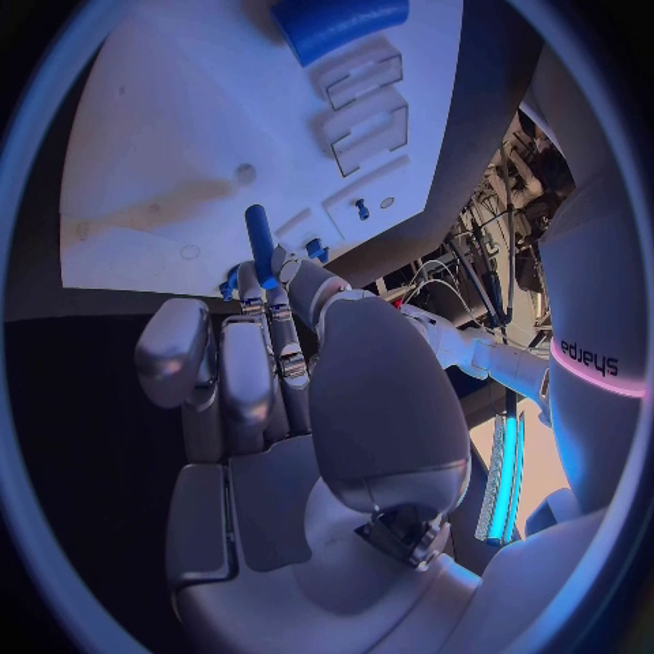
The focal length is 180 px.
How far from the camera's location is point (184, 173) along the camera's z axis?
0.10 m

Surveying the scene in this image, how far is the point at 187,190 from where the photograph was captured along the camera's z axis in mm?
109

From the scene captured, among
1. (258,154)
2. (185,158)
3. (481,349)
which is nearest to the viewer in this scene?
(185,158)

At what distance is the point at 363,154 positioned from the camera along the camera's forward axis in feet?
0.44

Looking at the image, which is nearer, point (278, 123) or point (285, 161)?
point (278, 123)

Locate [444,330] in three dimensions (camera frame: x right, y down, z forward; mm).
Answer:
(258, 8, 334)

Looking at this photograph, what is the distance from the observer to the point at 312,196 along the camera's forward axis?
0.19 metres

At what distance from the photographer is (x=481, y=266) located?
2.040ft

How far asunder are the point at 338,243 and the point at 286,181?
165mm

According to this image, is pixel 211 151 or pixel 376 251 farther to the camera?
pixel 376 251

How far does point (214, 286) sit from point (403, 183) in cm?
30.9

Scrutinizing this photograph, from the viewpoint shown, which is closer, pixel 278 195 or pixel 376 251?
pixel 278 195

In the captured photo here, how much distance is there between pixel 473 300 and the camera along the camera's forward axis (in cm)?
119.5

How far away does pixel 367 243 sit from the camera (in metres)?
0.36

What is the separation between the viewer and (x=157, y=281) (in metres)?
0.18

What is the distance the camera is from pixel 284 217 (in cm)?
20.1

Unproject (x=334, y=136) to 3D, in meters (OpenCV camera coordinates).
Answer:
(0.010, -0.116, 0.112)

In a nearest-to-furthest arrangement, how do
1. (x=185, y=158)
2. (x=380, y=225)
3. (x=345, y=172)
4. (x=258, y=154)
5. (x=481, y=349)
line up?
(x=185, y=158)
(x=258, y=154)
(x=345, y=172)
(x=380, y=225)
(x=481, y=349)

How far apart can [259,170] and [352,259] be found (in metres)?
0.32

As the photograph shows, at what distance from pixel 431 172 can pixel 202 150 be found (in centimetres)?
27.8

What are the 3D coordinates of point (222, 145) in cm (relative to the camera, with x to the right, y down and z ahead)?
(-7.0, -10.3, 9.5)

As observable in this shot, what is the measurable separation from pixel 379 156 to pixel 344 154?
0.204 ft

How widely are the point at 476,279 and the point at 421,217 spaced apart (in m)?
0.44
